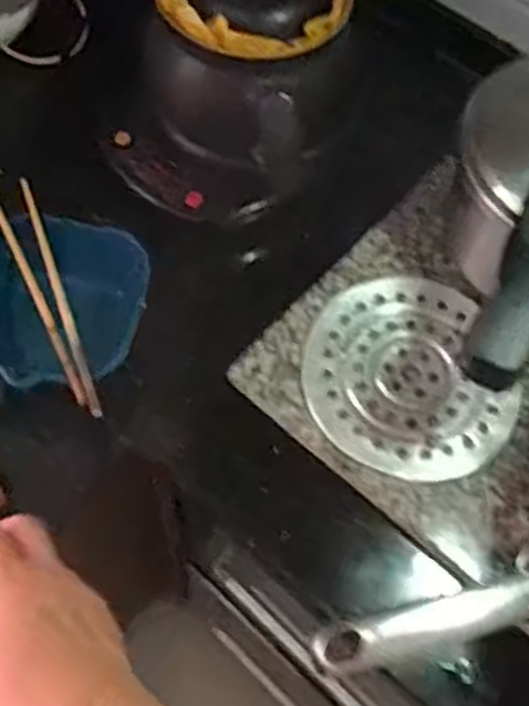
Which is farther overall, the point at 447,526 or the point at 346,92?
the point at 346,92

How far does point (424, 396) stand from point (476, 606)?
25.9 centimetres

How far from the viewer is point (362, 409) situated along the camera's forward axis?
718 millimetres

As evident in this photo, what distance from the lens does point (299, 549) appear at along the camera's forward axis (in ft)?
2.849

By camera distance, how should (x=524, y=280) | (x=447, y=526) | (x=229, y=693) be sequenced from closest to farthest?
(x=524, y=280), (x=447, y=526), (x=229, y=693)

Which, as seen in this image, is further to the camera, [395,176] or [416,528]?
[395,176]

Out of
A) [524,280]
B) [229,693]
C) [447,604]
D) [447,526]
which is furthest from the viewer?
[229,693]

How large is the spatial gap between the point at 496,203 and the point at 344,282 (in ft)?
0.533

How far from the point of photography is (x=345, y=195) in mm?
827

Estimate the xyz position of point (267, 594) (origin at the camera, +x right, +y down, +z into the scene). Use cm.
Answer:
(0.3, 24.0, 86.2)

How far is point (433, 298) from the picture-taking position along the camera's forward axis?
767 mm

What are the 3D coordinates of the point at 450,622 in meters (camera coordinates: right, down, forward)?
(0.105, 0.151, 0.487)

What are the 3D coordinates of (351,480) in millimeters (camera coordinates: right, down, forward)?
(71, 104, 698)

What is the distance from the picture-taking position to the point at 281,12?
69.2 cm

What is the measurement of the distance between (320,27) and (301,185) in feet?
0.578

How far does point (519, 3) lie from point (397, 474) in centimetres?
47.2

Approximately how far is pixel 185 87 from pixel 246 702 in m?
0.754

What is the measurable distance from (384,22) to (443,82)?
0.084 m

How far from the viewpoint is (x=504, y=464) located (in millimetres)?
709

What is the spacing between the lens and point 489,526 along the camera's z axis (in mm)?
690

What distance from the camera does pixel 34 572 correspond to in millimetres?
406

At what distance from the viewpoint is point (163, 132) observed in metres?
0.785

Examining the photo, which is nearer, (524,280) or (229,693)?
(524,280)
